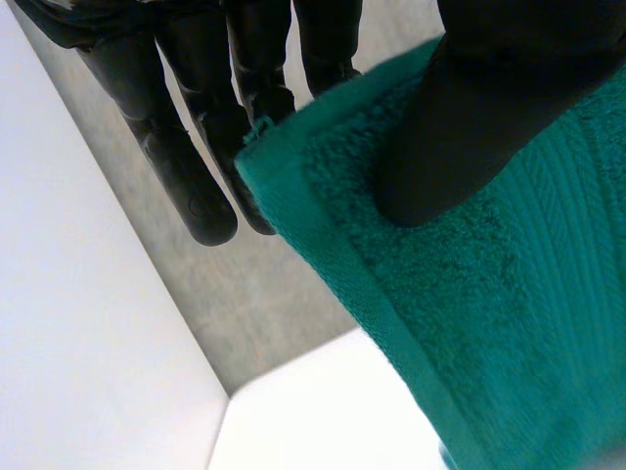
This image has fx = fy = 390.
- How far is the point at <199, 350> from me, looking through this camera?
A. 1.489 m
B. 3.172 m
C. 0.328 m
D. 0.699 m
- D.
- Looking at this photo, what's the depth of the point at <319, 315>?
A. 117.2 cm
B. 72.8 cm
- B.
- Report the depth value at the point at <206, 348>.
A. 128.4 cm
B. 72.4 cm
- B.
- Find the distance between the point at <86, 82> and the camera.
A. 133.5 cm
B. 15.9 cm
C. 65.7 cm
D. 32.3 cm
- C.
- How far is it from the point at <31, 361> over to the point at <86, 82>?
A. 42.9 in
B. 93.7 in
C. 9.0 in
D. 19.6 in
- D.
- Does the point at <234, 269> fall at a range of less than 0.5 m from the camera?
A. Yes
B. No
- B.
